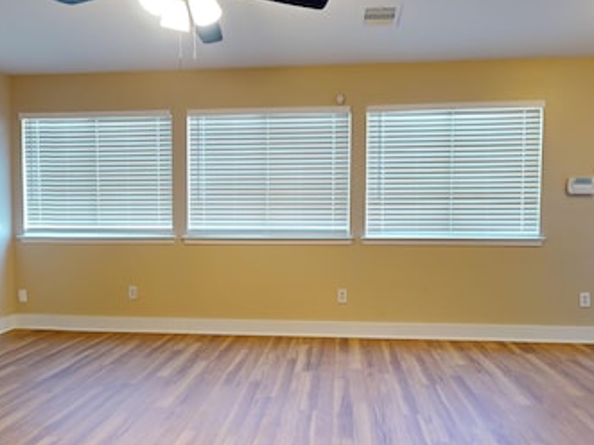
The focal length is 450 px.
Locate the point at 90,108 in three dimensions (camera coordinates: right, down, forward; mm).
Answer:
(-1981, -1093, 4339)

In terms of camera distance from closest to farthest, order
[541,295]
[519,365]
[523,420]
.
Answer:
[523,420], [519,365], [541,295]

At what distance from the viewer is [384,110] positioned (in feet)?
13.2

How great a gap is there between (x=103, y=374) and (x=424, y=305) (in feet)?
8.86

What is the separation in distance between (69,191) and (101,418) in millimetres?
2618

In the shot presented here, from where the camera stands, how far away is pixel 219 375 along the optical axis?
10.3 feet

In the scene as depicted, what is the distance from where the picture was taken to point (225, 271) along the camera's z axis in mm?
4239

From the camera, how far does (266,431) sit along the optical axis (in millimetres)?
2348

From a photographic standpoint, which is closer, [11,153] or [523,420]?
[523,420]

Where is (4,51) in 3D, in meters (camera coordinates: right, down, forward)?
(-2.40, -1.40, 3.72)

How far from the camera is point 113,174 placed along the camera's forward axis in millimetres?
4347

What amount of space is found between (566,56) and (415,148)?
1.46 m

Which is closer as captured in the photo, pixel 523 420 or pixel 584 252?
pixel 523 420

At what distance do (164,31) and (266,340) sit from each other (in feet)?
8.73

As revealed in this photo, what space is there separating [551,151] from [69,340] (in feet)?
15.1

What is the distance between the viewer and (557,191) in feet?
12.7

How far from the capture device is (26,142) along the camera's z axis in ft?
14.5

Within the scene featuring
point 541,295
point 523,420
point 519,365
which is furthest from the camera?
point 541,295

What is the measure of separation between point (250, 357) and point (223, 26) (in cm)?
249

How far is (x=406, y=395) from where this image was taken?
279 centimetres

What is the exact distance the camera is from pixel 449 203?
4001 millimetres

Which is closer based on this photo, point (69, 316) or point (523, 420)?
point (523, 420)

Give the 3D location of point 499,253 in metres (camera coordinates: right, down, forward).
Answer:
(1.81, 0.28, 3.95)
